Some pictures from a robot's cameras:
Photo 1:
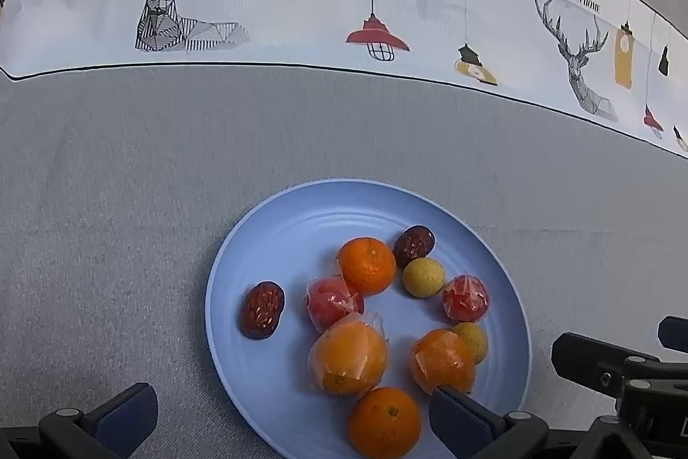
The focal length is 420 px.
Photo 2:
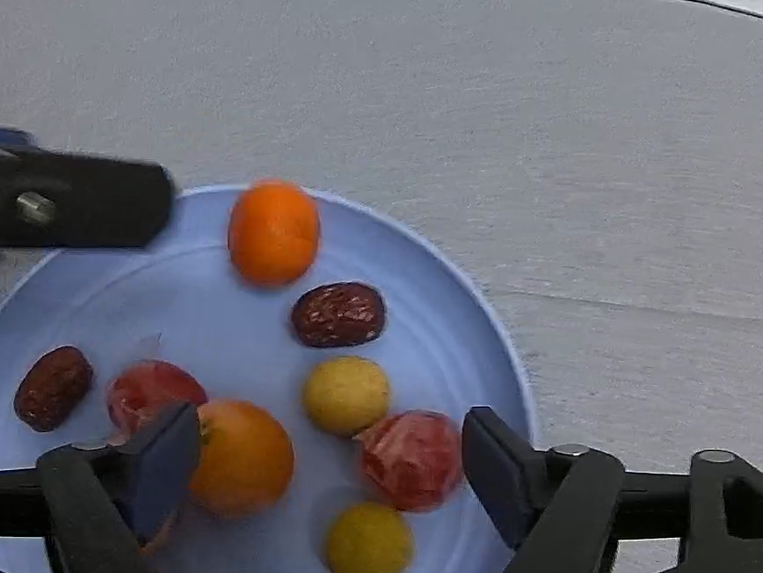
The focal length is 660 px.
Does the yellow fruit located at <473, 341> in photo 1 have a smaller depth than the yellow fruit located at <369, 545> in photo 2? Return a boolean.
False

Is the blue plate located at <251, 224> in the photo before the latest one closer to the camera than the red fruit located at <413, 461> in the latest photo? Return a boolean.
False

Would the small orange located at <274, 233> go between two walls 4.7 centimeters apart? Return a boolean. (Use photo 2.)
True

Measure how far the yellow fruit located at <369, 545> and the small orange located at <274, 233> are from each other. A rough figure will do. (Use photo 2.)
11 centimeters.

